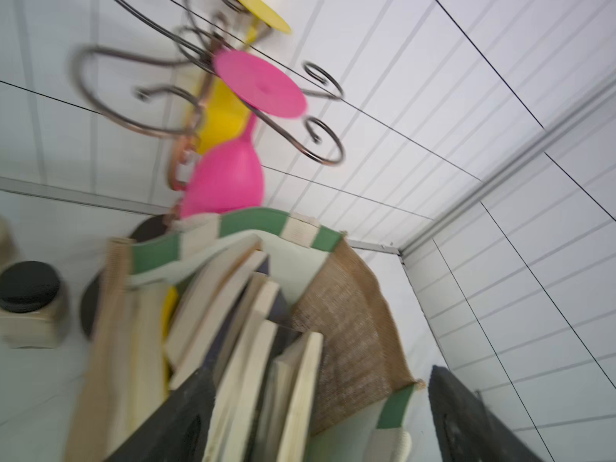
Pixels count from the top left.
Input: Which of the two, the books seen at (245,360) or the black-lidded jar seen at (29,304), is closer to the fingers of the gripper?
(a) the books (b) the black-lidded jar
Output: (a) the books
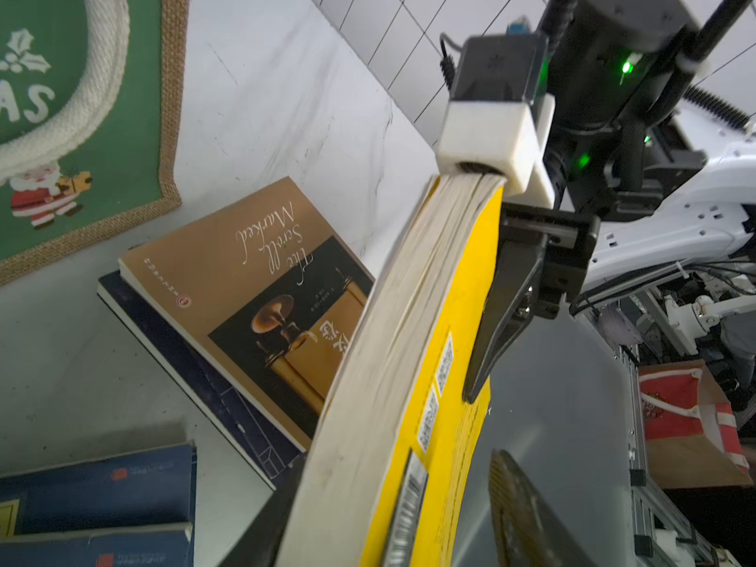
Input: Which of the two, the canvas bag seen at (29,124) or the brown book seen at (251,275), is closer to the fingers of the gripper?
(a) the canvas bag (b) the brown book
Output: (b) the brown book
